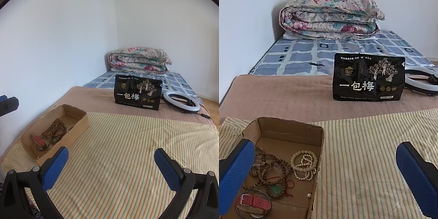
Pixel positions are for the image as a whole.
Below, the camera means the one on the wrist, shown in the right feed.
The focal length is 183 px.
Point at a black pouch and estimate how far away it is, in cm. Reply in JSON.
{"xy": [369, 78], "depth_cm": 56.6}
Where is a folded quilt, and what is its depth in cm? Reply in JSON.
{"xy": [332, 17], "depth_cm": 120.1}
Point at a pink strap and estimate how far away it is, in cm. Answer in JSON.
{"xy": [253, 201], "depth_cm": 23.8}
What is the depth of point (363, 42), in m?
1.23
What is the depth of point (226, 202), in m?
0.07
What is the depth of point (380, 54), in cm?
104.1
